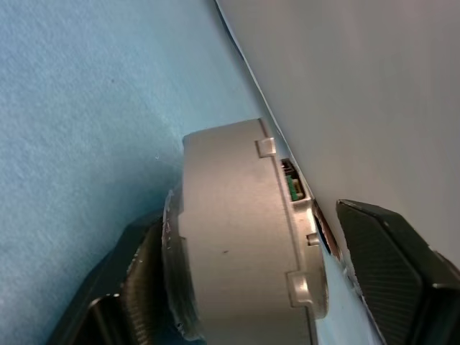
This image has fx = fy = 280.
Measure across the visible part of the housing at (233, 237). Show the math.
True size ≈ 4.5 cm
Opposite edges: (162, 247), (316, 227)
Size in the image = √((316 - 162)² + (247 - 227)²) = 155 px
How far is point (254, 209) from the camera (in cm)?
7.8
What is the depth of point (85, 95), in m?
0.110
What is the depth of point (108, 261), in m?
0.068
